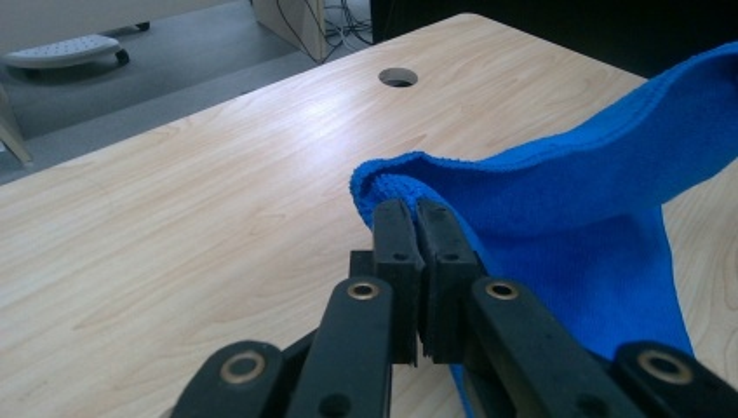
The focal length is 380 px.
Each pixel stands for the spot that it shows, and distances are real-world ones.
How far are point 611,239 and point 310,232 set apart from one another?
0.721 ft

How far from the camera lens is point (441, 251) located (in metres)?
0.080

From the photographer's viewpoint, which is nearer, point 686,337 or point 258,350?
point 258,350

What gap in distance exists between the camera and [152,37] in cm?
178.6

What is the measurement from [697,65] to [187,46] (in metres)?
1.979

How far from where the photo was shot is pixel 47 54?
1441mm

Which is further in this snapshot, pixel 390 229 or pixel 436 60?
pixel 436 60

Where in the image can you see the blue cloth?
(566, 209)

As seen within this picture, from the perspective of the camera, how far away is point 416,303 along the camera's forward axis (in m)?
0.079

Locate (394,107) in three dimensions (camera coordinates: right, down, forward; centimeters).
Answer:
(2.8, -11.5, 42.6)

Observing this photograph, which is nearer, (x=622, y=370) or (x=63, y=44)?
(x=622, y=370)

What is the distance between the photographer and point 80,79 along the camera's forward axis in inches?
60.14

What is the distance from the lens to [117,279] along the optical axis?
0.267 meters

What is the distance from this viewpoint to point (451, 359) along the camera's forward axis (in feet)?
0.267

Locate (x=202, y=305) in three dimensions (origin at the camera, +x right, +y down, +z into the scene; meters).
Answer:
(-0.113, 0.066, 0.256)

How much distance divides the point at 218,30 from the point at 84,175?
181.0 centimetres

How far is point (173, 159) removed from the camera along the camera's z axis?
355 mm

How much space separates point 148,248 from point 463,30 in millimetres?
518
